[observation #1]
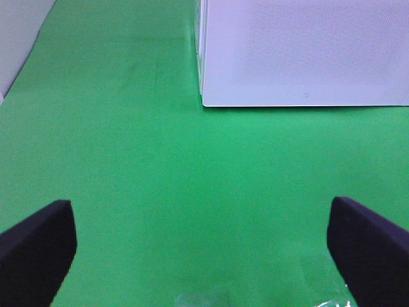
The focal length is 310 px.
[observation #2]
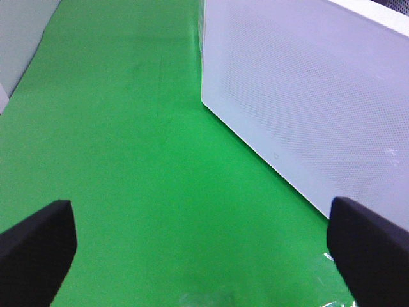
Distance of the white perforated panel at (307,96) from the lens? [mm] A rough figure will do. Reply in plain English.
The depth of the white perforated panel at (307,96) is 345 millimetres.
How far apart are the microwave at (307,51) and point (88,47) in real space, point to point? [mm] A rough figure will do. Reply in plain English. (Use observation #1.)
Straight-line distance, the microwave at (307,51) to point (88,47): 449 millimetres.
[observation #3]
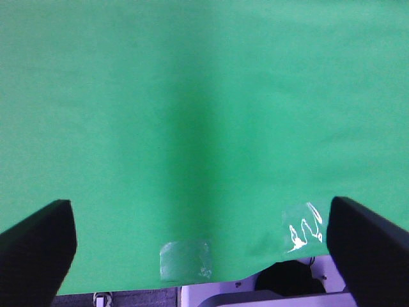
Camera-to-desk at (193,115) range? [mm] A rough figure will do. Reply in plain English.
In camera coordinates, the desk at (193,115) has a depth of 367 millimetres.
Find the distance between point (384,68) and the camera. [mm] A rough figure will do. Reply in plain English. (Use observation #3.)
Point (384,68) appears at a camera distance of 398 millimetres.
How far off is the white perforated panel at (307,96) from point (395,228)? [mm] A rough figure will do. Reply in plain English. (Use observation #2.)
Between point (395,228) and the white perforated panel at (307,96), the distance is 267 millimetres.
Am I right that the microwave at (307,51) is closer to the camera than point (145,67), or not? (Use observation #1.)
yep
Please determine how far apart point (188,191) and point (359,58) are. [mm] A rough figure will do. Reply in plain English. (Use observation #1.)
The vector from point (188,191) to point (359,58) has a length of 327 millimetres.
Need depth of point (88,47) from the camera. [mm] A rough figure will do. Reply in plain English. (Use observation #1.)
The camera sees point (88,47) at a depth of 671 millimetres.
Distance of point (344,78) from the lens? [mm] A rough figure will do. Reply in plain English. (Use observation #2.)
The scene depth at point (344,78) is 298 millimetres.
